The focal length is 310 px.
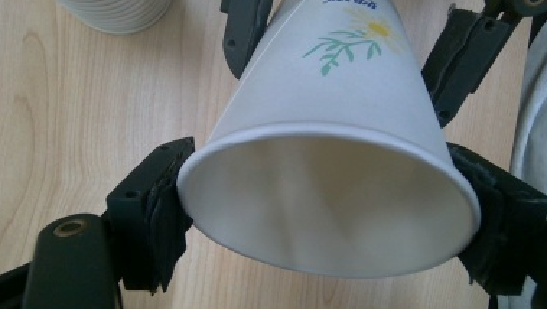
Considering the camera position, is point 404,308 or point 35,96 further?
point 404,308

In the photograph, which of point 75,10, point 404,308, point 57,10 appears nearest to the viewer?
point 75,10

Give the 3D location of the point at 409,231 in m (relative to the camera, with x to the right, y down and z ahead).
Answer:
(0.037, 0.021, 0.086)

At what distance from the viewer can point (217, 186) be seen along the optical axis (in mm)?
88

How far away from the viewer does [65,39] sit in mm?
206

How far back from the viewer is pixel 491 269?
0.069m

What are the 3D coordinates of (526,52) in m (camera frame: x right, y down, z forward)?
(0.191, -0.077, 0.233)

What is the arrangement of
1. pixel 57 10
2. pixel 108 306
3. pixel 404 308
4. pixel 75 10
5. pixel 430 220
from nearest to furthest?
1. pixel 108 306
2. pixel 430 220
3. pixel 75 10
4. pixel 57 10
5. pixel 404 308

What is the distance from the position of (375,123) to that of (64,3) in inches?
7.70

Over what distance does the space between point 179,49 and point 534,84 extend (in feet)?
0.882

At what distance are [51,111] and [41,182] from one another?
47 mm

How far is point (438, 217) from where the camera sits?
79 mm

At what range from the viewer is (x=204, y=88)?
8.43 inches

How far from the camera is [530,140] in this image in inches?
9.38

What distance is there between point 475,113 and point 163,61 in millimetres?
228

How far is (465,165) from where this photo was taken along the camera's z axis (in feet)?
0.252

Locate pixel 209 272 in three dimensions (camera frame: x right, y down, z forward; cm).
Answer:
(-4.4, 8.2, 21.8)

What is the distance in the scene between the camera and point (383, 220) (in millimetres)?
92

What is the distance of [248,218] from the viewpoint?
95 millimetres

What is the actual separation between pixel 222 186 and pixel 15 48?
20.7 cm

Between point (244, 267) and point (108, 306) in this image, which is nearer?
point (108, 306)

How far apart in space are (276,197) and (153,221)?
0.041 meters

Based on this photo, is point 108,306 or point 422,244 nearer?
point 108,306
